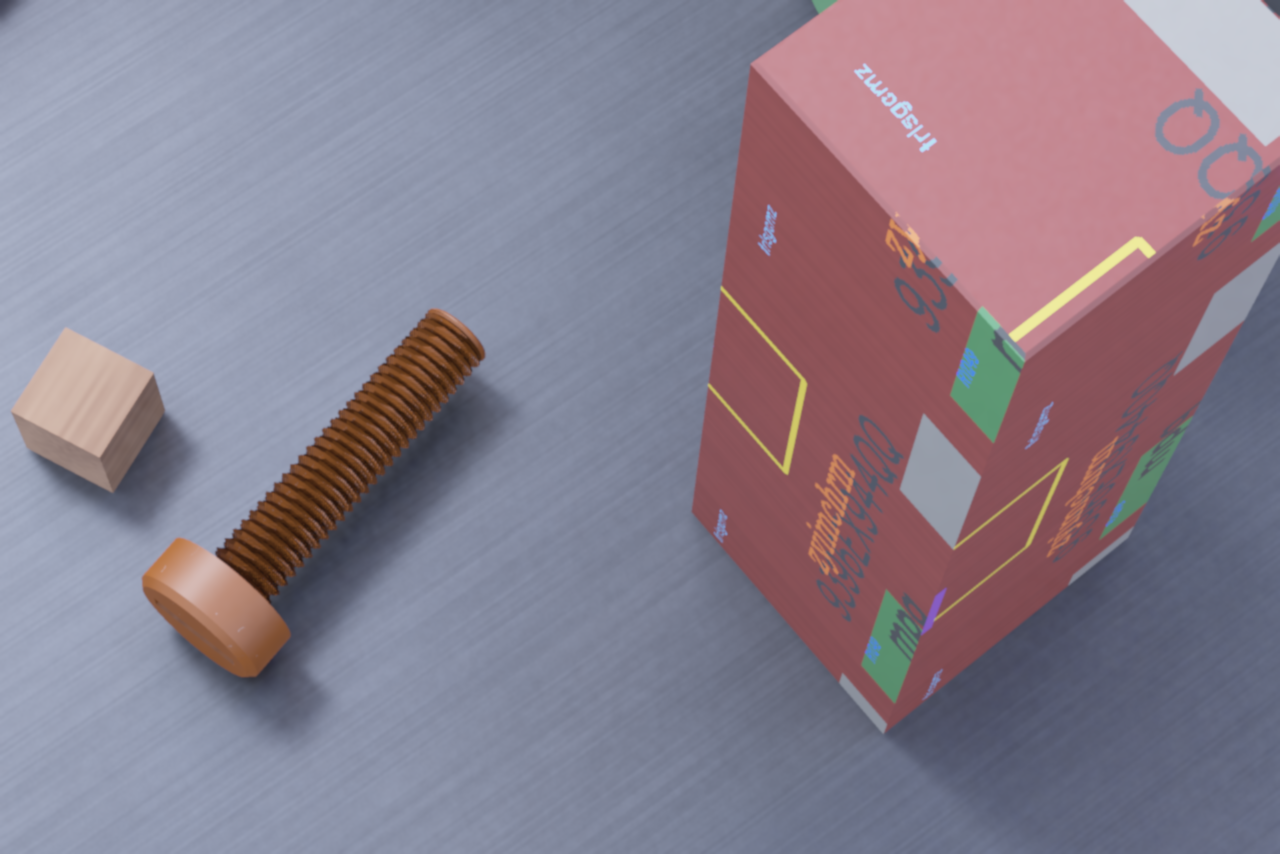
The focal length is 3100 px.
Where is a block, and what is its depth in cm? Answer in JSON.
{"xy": [88, 409], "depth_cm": 63.1}
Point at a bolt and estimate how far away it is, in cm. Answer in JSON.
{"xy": [307, 502], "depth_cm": 62.4}
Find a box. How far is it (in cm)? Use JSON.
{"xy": [975, 307], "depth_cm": 44.9}
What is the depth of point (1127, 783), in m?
0.630
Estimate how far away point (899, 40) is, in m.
0.463
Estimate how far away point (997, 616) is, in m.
0.613
